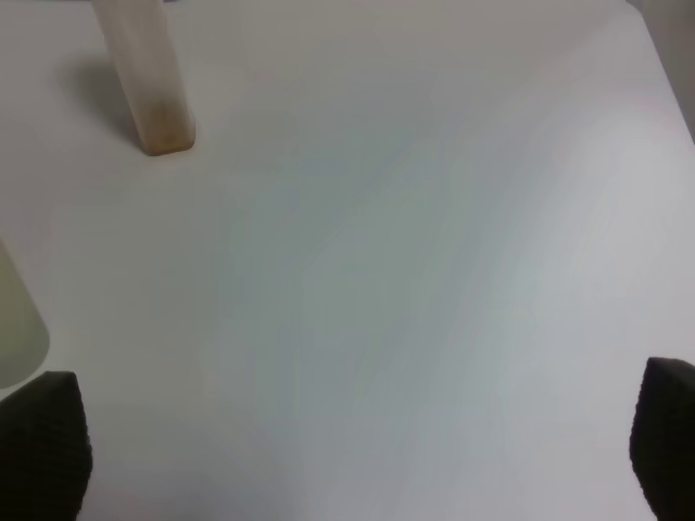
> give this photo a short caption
mostly empty white tabletop from a gripper camera
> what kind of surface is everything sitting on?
a smooth, plain white surface
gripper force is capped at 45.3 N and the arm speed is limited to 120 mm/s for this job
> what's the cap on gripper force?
the gripper force is capped at 45.3 N.
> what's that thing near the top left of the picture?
a tan, wooden-looking block
> Compute the depth of the spot at (x=452, y=155) in camera coordinates.
Approx. 0.478 m
